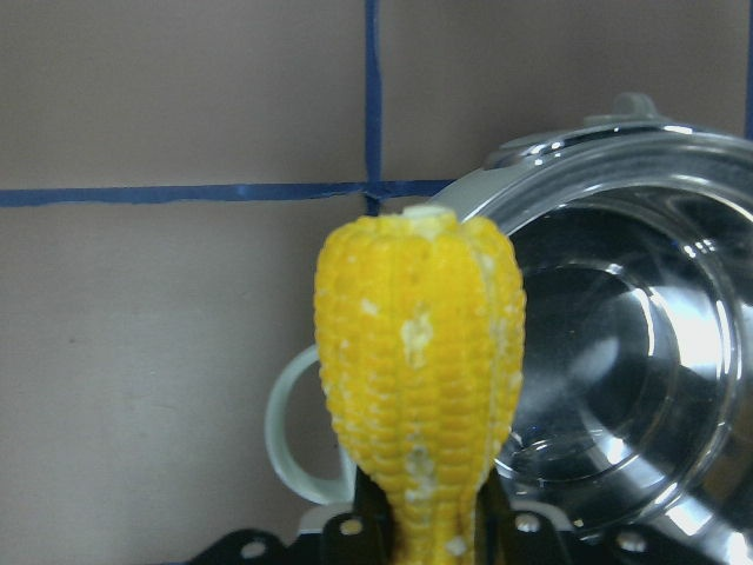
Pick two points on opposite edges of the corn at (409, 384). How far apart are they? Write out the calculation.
Actual span ≈ 5.2 cm
Edge pixels: (322, 384), (520, 384)
Apparent span = 520 - 322 = 198 px
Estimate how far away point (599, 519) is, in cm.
31.0
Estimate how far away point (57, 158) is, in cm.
31.6
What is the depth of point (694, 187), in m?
0.221
